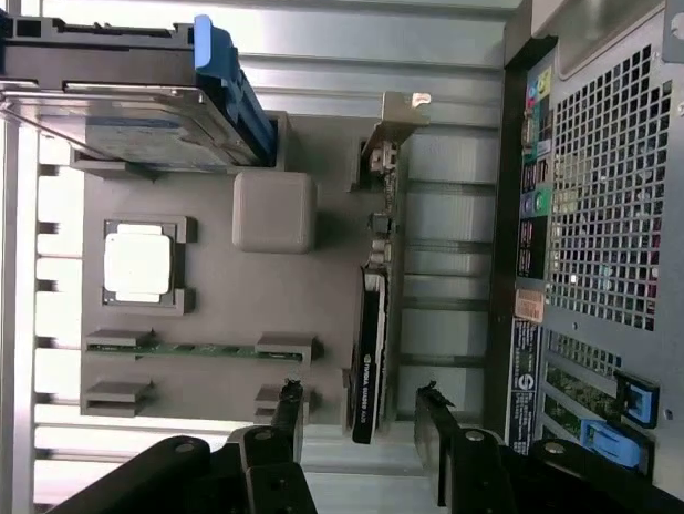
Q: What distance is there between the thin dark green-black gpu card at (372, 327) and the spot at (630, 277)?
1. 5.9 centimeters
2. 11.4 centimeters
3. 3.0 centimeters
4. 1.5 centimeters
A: 2. 11.4 centimeters
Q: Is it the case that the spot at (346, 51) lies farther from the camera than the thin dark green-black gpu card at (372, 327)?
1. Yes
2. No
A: 1. Yes
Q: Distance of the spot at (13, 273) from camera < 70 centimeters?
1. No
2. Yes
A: 2. Yes
